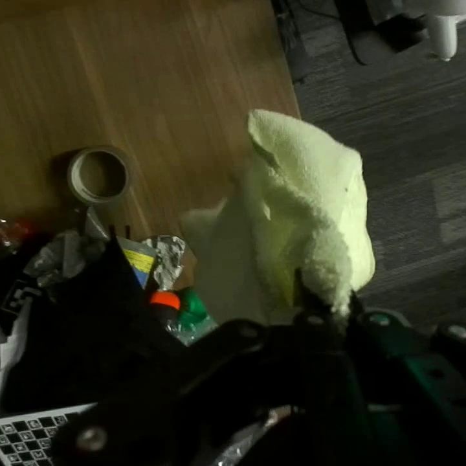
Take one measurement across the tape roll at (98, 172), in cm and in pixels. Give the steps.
Actual span ≈ 8.8 cm
Edges: (67, 180), (127, 170)
Apparent span = √((127 − 67)² + (180 − 170)²) = 61 px
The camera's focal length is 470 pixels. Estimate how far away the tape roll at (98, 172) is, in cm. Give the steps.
Distance from the camera = focal length × actual span ÷ apparent span = 470 × 8.8 ÷ 61 = 67.8 cm
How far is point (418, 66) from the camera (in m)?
1.481
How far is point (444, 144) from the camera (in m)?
1.551
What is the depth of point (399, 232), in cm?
161.2
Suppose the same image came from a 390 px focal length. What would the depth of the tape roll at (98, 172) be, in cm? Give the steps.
Distance from the camera = focal length × actual span ÷ apparent span = 390 × 8.8 ÷ 61 = 56.3 cm
